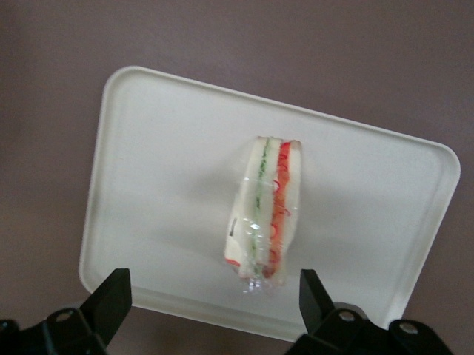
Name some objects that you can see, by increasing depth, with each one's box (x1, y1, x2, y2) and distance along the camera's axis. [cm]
wrapped sandwich: [224, 137, 301, 285], 24.7 cm
white plastic tray: [79, 67, 460, 340], 30.8 cm

